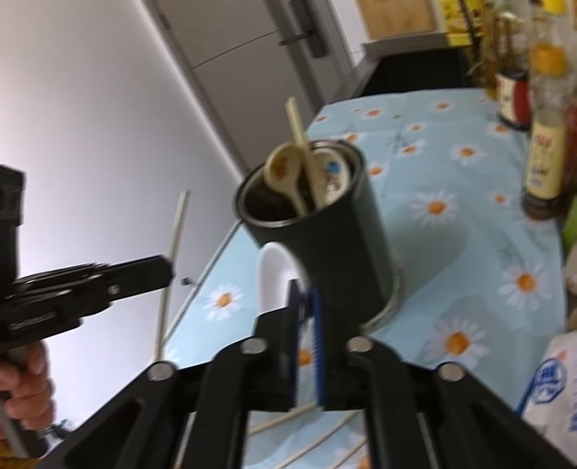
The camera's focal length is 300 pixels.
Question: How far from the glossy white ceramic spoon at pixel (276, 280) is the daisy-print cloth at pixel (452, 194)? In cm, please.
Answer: 31.9 cm

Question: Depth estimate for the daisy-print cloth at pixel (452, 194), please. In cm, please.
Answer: 35.2 cm

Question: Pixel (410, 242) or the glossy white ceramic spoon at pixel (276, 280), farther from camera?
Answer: pixel (410, 242)

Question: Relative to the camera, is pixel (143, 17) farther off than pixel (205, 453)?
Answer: yep

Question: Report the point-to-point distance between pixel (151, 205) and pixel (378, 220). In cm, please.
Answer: 144.1 cm

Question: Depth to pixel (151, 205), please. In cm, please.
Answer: 143.2 cm

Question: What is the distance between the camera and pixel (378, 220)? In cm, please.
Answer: 23.1 cm

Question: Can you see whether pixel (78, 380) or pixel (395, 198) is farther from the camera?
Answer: pixel (78, 380)

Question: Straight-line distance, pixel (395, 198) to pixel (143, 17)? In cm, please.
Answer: 166.1 cm

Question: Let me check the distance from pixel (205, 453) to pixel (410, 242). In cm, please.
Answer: 33.3 cm

